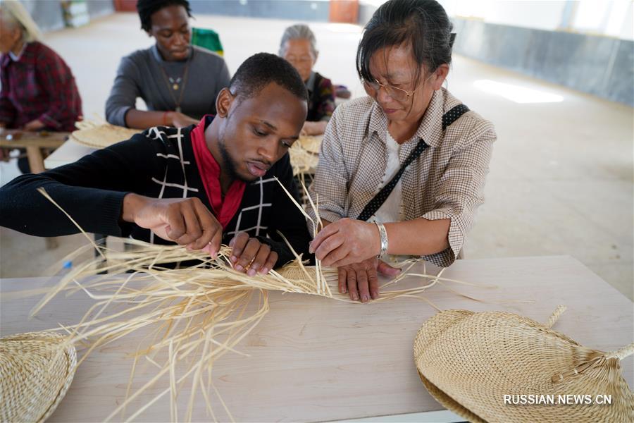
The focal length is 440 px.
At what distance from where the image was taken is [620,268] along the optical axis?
8.97ft

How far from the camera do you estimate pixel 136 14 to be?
14.9 metres

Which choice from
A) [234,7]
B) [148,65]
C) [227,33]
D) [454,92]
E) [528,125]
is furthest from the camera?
[234,7]

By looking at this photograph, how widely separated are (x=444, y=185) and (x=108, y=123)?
6.05 ft

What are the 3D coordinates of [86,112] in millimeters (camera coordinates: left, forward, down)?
(2514, 4812, -1078)

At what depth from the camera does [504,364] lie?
87 centimetres

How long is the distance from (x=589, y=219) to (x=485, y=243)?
99cm

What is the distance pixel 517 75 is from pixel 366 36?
8.67m

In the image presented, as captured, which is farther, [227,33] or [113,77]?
[227,33]

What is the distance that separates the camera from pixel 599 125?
18.3ft

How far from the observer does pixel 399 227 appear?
1.09 meters

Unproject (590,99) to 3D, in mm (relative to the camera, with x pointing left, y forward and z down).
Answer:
(-4216, 6805, -1720)

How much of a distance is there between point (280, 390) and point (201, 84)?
7.00 feet

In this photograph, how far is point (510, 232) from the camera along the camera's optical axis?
3.11 m

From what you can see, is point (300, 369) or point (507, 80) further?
point (507, 80)

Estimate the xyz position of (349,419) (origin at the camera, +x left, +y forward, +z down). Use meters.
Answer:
(-0.06, 0.78, 0.37)

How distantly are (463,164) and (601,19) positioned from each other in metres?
7.96

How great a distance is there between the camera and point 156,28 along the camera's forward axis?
236 centimetres

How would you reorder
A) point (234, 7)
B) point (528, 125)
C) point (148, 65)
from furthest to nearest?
point (234, 7) → point (528, 125) → point (148, 65)

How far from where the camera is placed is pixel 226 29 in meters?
12.1

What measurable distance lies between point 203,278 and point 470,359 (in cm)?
61

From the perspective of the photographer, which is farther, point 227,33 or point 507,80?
point 227,33

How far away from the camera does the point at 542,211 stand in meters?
3.43
